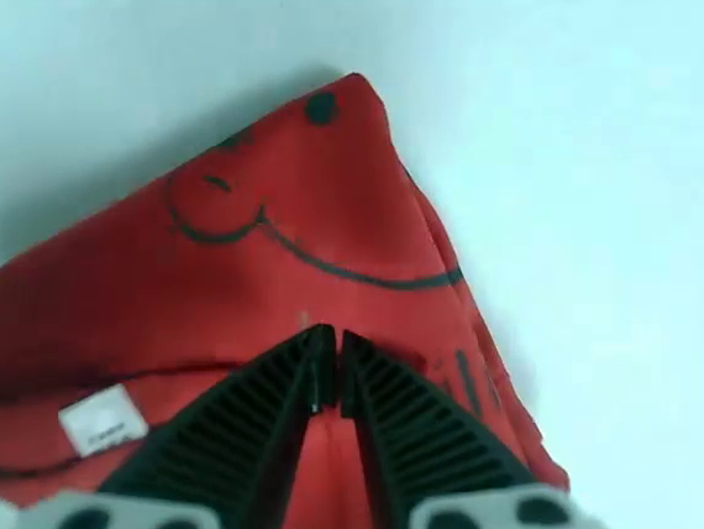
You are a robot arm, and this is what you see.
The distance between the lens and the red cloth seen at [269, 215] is one hundred fifty-nine millimetres.
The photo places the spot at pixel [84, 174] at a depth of one hundred sixty-nine millimetres.
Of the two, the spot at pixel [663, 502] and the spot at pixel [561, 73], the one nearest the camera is the spot at pixel [561, 73].
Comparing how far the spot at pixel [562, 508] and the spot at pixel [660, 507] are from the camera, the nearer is the spot at pixel [562, 508].
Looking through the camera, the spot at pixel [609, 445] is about two hundred two millimetres away.
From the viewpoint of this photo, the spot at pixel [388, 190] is one hundred fifty-five millimetres away.
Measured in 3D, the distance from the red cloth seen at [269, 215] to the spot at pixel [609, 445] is one hundred forty-six millimetres.
